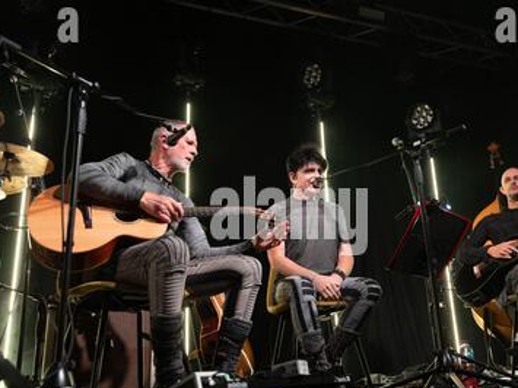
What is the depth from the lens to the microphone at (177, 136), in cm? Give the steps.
Opposite edges: (166, 127), (192, 127)
True size across the view ≈ 12.3 cm
Apparent size = 192 - 166 = 26 px
Focal length ≈ 500 px
Depth = focal length · true size / apparent size = 500 · 12.3 / 26 = 236.5 cm
